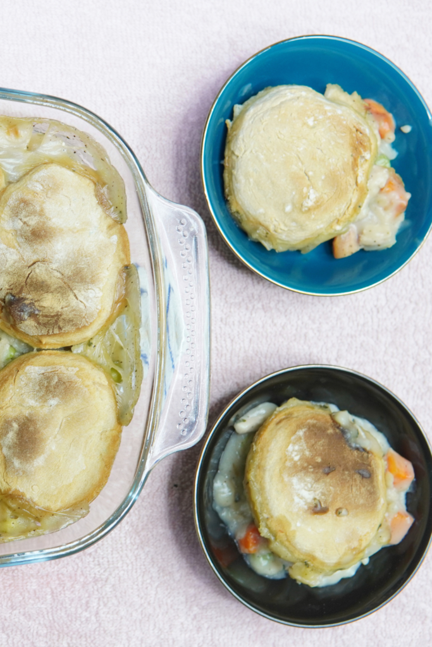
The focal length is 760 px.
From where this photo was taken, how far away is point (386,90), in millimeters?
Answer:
393 millimetres
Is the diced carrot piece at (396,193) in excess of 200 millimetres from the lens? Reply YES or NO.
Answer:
YES
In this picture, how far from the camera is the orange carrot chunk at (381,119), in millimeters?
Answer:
394 millimetres
